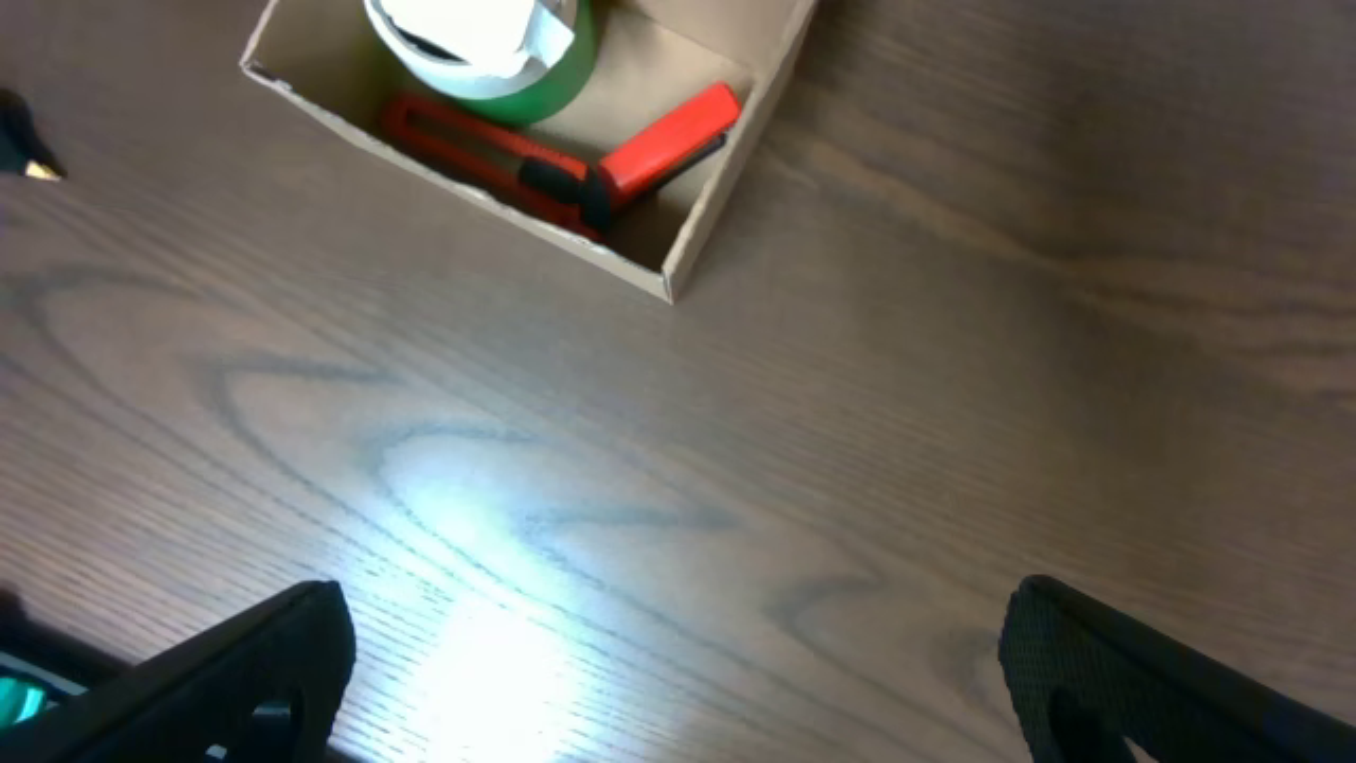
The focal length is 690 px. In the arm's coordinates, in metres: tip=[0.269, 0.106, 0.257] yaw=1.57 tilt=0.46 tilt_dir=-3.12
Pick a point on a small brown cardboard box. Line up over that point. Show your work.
Small brown cardboard box: pixel (674, 43)
Spot straight below the gripper: (679, 459)
Error right in the picture ≈ -0.004 m
Error up in the picture ≈ 0.220 m
Picture right, in the arm's axes = (cos(yaw), sin(yaw)) = (cos(1.57), sin(1.57)) = (0.001, 1.000)
Picture up, in the arm's axes = (-sin(yaw), cos(yaw)) = (-1.000, 0.001)
Move = error right · picture right + error up · picture up = -0.004 · (0.001, 1.000) + 0.220 · (-1.000, 0.001) = (-0.220, -0.004) m
Goal = tip + move = (0.269, 0.106) + (-0.220, -0.004) = (0.049, 0.102) m
Distance to move = √((-0.220)² + (-0.004)²) = 0.220 m
Already lined up (within 0.02 m)? 0.220 ≥ 0.02, so no
